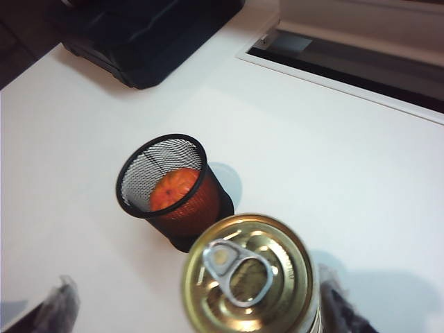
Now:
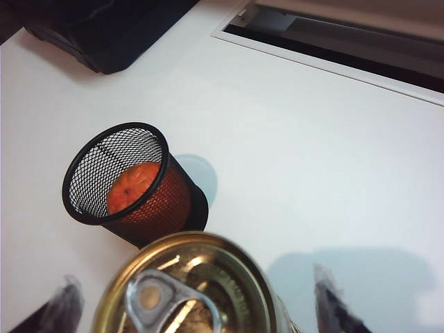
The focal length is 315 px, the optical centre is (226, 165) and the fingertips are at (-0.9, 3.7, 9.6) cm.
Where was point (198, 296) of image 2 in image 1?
[255, 255]
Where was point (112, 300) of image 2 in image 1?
[194, 259]
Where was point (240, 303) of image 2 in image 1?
[286, 260]
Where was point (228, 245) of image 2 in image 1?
[276, 222]
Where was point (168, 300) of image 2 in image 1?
[234, 259]
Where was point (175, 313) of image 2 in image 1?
[239, 267]
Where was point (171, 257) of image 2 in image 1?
[234, 231]
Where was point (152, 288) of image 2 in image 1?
[222, 251]
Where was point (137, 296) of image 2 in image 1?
[212, 256]
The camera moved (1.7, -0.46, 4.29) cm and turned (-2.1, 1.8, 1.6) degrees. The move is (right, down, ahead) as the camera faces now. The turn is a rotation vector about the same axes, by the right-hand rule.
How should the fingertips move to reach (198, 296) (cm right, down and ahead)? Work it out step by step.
Match in image 1: (255, 255)
Lens distortion: small
Corrected for the turn = (255, 255) rotated by (2.1, -1.8, -1.6) degrees = (247, 242)
Disparity in y = 242 − 296 = -54 px
Pixels from centre = 242 − 165 = 77 px
Depth = (focal length × move down − pixels from centre × move ahead) ÷ disparity = (315 × (-0.46) − 77 × 4.29) ÷ (-54) = (-144.9 − 330.33) ÷ (-54) = -475.23 ÷ (-54) = 8.8 cm
Right of the camera = (x − centre x) × depth ÷ focal length = (198 − 226) × 8.8 ÷ 315 = -0.8 cm
Down from the camera = (y − centre y) × depth ÷ focal length = (296 − 165) × 8.8 ÷ 315 = 3.7 cm
From the fingertips = (right, down, depth) − fingertips = (-0.8, 3.7, 8.8) − (-0.9, 3.7, 9.6) = (0.1, 0.0, -0.8) cm
Would the fingertips close on that exact spot? yes
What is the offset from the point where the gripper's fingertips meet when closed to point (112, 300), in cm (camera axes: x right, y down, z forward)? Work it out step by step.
Match in image 1: (194, 259)
Lens distortion: small
Corrected for the turn = (194, 259) rotated by (2.1, -1.8, -1.6) degrees = (187, 248)
Disparity in x = 187 − 112 = 75 px
Pixels from centre = 187 − 226 = -39 px
Depth = (focal length × move right − pixels from centre × move ahead) ÷ disparity = (315 × 1.7 − (-39) × 4.29) ÷ 75 = (535.5 − (-167.31)) ÷ 75 = 702.81 ÷ 75 = 9.4 cm
Right of the camera = (x − centre x) × depth ÷ focal length = (112 − 226) × 9.4 ÷ 315 = -3.4 cm
Down from the camera = (y − centre y) × depth ÷ focal length = (300 − 165) × 9.4 ÷ 315 = 4.0 cm
From the fingertips = (right, down, depth) − fingertips = (-3.4, 4.0, 9.4) − (-0.9, 3.7, 9.6) = (-2.5, 0.3, -0.2) cm
Would the fingertips close on that exact spot? maybe
